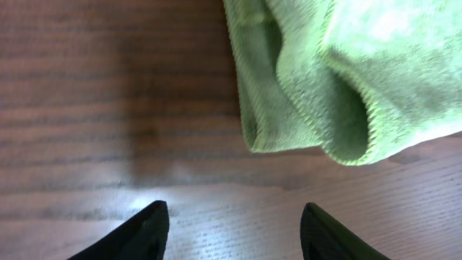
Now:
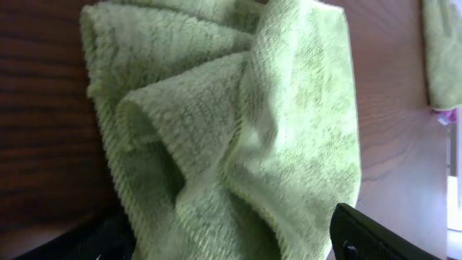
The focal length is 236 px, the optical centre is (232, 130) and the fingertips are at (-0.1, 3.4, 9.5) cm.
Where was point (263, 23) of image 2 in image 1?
out of view
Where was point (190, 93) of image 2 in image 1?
out of view
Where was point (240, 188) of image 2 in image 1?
[337, 68]
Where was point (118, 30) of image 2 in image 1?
out of view
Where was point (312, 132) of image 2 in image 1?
[435, 16]
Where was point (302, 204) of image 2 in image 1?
[410, 88]
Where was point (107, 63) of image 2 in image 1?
out of view
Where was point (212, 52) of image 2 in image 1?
out of view
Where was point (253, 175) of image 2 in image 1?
[353, 59]
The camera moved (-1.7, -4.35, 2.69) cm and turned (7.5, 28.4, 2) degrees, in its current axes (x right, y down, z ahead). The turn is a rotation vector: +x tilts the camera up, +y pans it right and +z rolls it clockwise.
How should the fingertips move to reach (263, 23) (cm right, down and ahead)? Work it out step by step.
Match in image 1: out of view, so can't triangulate
Depth by eye ≈ 9.9 cm
Right of the camera = (x − centre x) × depth ÷ focal length = (263 − 232) × 9.9 ÷ 236 = 1.3 cm
Down from the camera = (y − centre y) × depth ÷ focal length = (23 − 130) × 9.9 ÷ 236 = -4.5 cm
From the fingertips = (right, down, depth) − fingertips = (1.3, -4.5, 9.9) − (-0.1, 3.4, 9.5) = (1.4, -7.9, 0.4) cm
Is that point where the fingertips would close? no
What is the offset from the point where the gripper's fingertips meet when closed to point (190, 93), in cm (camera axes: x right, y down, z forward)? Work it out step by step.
Match in image 1: out of view, so can't triangulate
Depth by eye ≈ 8.0 cm
Right of the camera = (x − centre x) × depth ÷ focal length = (190 − 232) × 8.0 ÷ 236 = -1.4 cm
Down from the camera = (y − centre y) × depth ÷ focal length = (93 − 130) × 8.0 ÷ 236 = -1.3 cm
From the fingertips = (right, down, depth) − fingertips = (-1.4, -1.3, 8.0) − (-0.1, 3.4, 9.5) = (-1.3, -4.7, -1.5) cm
Is that point where the fingertips would close? no
